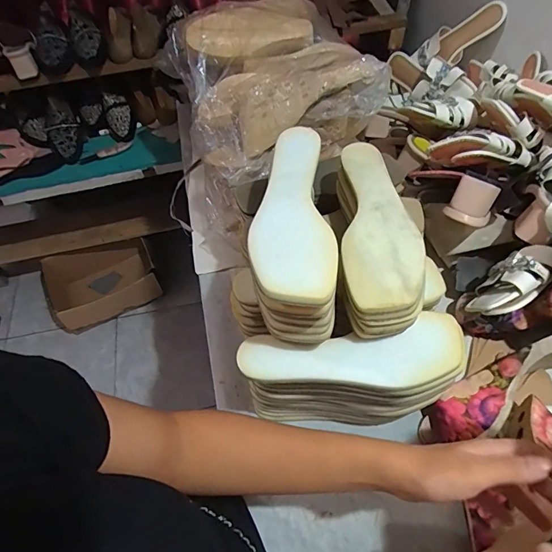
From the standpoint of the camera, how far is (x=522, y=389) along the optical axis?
570 mm

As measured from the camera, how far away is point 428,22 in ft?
4.088

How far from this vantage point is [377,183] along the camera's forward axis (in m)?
0.481

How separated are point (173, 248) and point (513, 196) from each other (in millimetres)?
1231

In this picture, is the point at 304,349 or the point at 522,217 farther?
the point at 522,217

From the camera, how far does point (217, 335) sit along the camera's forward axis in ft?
2.194

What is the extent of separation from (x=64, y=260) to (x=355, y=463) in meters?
1.592

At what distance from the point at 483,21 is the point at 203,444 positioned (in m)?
0.993

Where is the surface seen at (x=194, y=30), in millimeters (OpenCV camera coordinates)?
(-136, -408, 690)

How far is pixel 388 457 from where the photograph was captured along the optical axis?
1.095 feet

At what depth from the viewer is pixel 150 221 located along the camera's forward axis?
1.580m

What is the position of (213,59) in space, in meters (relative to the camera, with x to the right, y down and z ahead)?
(-0.104, -0.358, 0.685)

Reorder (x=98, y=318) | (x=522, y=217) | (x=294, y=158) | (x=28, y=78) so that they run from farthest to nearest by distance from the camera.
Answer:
1. (x=98, y=318)
2. (x=28, y=78)
3. (x=522, y=217)
4. (x=294, y=158)

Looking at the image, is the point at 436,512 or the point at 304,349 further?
the point at 436,512

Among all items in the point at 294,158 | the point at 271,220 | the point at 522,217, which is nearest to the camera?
the point at 271,220

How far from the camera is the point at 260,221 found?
16.35 inches

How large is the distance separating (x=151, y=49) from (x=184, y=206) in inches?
22.12

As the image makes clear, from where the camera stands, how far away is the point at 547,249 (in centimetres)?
54.5

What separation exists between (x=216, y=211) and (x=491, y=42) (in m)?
0.708

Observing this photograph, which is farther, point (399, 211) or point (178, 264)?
point (178, 264)

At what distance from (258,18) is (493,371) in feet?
2.224

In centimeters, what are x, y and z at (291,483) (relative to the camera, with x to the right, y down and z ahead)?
(1.3, 17.7, 35.3)

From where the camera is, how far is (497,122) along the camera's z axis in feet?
2.267
